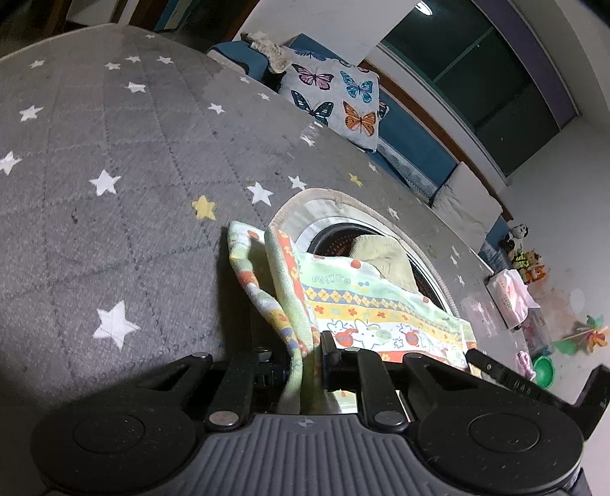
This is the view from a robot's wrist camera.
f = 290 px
Of the spot at (147,296) and the spot at (426,106), the one with the larger depth is the spot at (426,106).
Of the spot at (243,293) and the spot at (410,50), the one with the larger depth is the spot at (410,50).
Of the spot at (511,181) and the spot at (398,75), the one with the larger depth is the spot at (511,181).
A string stretched from the spot at (511,181) to the spot at (398,75) would measure 1.69 meters.
Measured from the camera, the spot at (491,108) is 2.00 meters away.
Measured point to point, the spot at (426,106) and the spot at (243,293) are 2.49 meters apart.
distance from the spot at (491,108) to the spot at (147,296) is roughly 3.07 meters
